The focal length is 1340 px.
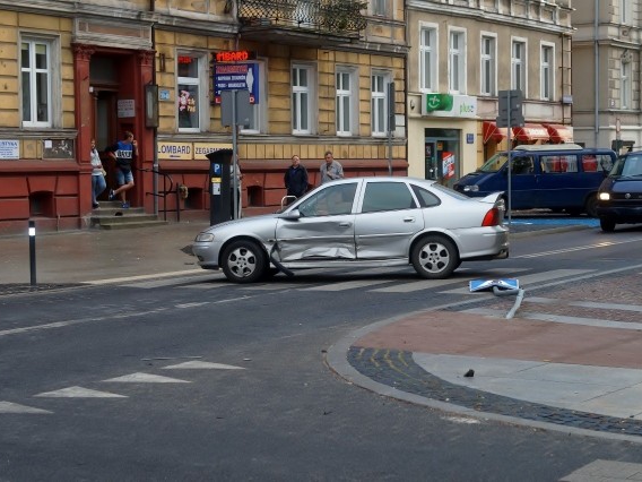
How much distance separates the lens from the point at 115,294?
18110 mm

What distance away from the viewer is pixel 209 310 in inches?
621

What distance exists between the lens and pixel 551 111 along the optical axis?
2026 inches

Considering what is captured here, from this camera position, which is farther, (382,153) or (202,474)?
(382,153)

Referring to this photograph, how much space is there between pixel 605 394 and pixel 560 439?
153 cm

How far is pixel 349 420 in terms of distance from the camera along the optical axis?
30.0ft

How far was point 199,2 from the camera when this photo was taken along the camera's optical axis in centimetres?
3325

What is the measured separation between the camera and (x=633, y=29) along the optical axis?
5804cm

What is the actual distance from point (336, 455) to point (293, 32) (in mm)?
27972

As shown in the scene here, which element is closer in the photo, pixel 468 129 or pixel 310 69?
pixel 310 69

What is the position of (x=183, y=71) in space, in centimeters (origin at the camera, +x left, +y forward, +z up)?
(344, 3354, 423)

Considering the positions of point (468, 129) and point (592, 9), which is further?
point (592, 9)

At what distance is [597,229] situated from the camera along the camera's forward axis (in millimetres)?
31929

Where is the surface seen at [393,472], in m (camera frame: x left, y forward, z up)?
(-0.41, 7.61, -1.32)

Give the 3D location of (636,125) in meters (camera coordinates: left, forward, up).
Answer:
(-13.77, 58.16, 5.05)

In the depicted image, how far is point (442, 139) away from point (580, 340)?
3217cm

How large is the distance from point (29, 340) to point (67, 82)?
1721cm

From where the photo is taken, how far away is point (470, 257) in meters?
18.9

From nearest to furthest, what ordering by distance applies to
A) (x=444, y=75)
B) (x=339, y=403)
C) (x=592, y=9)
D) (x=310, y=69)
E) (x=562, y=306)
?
(x=339, y=403), (x=562, y=306), (x=310, y=69), (x=444, y=75), (x=592, y=9)

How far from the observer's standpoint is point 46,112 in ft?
96.7

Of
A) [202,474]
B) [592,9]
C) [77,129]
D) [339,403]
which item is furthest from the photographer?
[592,9]

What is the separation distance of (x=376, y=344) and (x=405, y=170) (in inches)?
1169

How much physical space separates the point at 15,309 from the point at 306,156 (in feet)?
70.3
